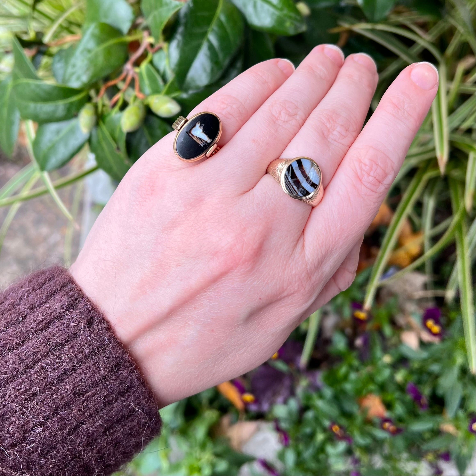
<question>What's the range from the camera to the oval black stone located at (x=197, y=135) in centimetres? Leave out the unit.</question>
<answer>18.1</answer>
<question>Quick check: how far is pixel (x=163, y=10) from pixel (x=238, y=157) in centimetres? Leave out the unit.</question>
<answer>5.7</answer>
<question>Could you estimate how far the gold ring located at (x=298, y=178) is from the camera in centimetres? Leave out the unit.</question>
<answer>18.0</answer>
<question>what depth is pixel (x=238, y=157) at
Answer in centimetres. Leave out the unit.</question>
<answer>18.9</answer>
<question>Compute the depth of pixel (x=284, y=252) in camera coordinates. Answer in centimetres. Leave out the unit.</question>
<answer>19.0</answer>
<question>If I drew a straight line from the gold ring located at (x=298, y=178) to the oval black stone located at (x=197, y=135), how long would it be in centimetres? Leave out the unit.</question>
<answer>3.5</answer>
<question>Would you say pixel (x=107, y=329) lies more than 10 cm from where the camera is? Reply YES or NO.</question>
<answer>YES</answer>
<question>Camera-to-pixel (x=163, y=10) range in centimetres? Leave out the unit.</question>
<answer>19.2</answer>
